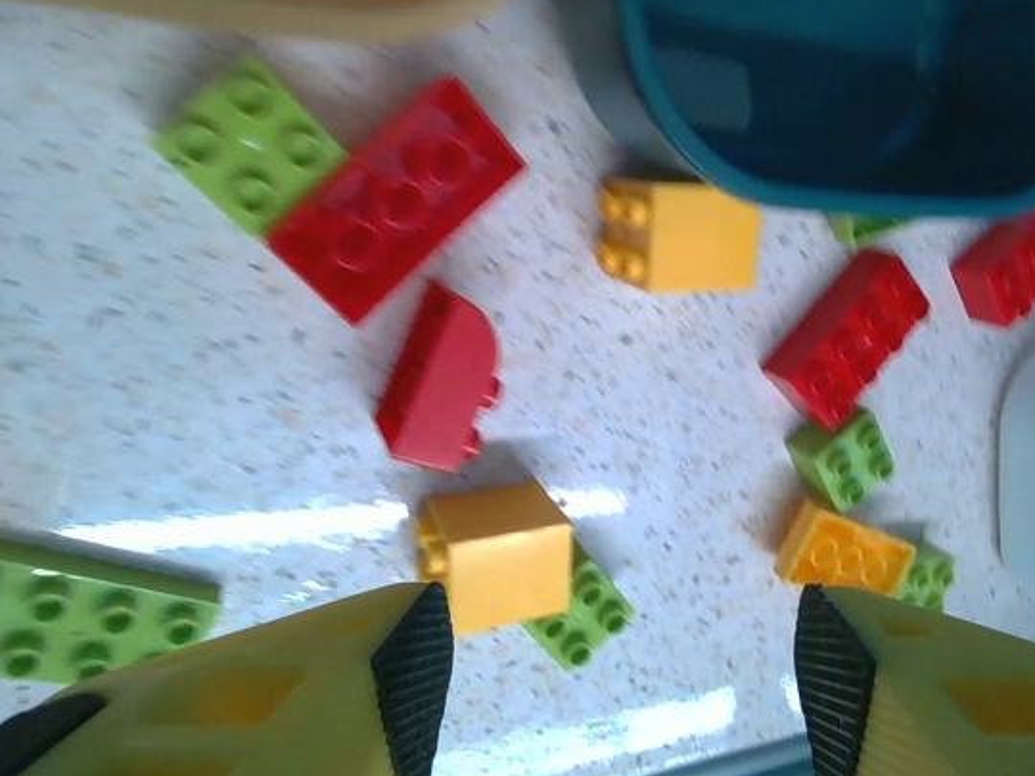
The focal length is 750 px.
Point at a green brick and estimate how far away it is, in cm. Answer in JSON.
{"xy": [244, 142], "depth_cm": 17.6}
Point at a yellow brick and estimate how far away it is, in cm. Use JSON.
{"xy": [671, 234], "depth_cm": 21.8}
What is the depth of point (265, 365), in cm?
20.9
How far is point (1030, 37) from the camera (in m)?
0.24
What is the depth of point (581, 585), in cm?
24.9
